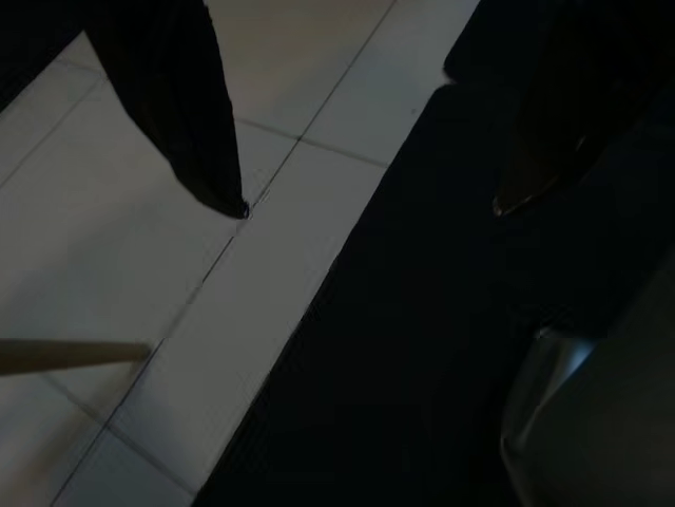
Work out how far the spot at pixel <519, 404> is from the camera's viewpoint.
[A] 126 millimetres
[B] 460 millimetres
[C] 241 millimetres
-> [B]
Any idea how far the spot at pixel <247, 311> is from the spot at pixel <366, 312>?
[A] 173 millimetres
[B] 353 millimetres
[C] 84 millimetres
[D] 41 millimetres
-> [A]
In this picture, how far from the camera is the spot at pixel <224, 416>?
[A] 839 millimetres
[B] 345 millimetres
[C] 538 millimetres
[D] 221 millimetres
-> [C]
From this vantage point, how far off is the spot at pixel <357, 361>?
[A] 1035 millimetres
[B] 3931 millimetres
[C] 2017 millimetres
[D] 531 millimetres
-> [D]
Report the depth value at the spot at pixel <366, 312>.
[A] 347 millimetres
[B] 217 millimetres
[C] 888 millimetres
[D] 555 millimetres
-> [D]
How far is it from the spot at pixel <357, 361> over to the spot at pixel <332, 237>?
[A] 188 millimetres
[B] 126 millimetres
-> [A]
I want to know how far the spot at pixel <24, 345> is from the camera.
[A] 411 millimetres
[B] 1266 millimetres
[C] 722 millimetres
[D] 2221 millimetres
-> [A]
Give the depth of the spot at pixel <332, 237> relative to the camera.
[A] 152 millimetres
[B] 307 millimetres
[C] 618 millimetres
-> [C]
